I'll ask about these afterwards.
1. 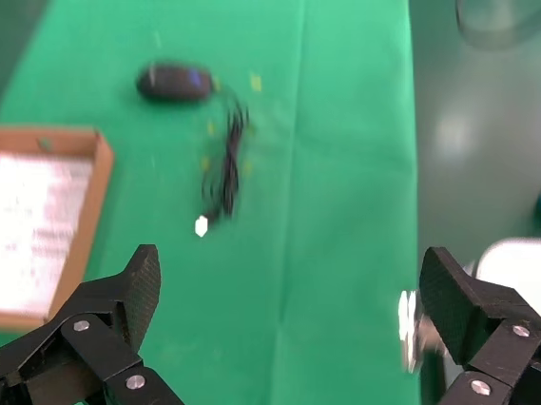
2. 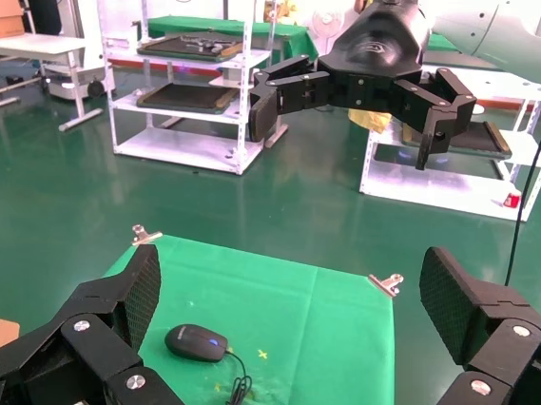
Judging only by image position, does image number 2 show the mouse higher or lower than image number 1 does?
lower
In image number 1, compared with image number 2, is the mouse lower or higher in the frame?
higher
